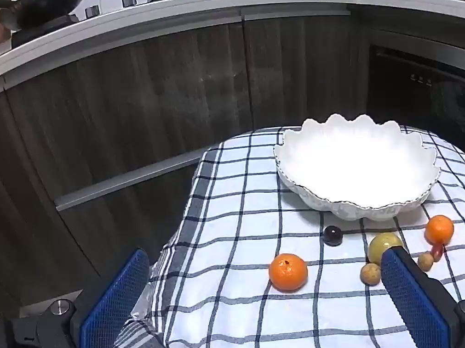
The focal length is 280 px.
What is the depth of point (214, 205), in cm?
45.8
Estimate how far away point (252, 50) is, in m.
0.662
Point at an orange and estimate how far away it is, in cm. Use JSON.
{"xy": [289, 271], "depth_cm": 30.8}
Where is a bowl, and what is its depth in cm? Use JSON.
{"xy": [355, 169], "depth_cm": 51.4}
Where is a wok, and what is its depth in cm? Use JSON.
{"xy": [49, 3], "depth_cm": 48.4}
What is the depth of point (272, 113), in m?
0.780
